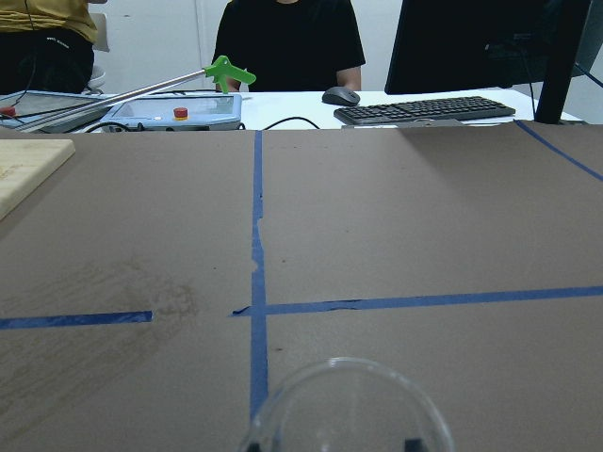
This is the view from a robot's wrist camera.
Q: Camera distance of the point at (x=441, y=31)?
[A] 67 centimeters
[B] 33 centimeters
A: A
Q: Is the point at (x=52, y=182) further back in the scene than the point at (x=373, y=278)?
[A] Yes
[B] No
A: A
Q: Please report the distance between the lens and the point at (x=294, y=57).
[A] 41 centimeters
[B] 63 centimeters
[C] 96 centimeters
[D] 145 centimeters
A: D
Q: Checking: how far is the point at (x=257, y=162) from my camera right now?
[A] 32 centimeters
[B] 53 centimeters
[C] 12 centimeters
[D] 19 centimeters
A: B
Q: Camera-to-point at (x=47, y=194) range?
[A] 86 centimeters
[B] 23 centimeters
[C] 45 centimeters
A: C
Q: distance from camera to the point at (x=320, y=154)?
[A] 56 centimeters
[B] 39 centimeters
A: A
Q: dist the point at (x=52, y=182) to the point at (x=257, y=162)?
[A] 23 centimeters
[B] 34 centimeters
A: A
